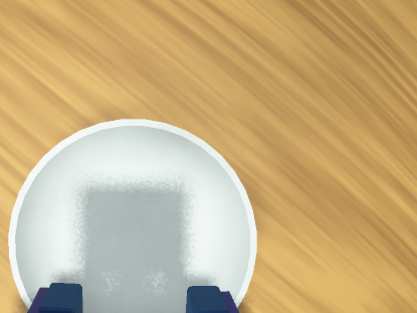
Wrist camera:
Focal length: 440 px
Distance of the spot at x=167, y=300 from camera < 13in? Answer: yes
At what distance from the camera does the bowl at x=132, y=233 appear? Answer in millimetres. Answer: 205mm
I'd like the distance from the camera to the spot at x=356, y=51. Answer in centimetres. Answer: 24.7cm
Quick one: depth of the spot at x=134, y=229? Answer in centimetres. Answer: 20.5cm
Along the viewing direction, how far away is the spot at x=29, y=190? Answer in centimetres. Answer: 17.9cm
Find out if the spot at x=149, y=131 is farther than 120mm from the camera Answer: yes
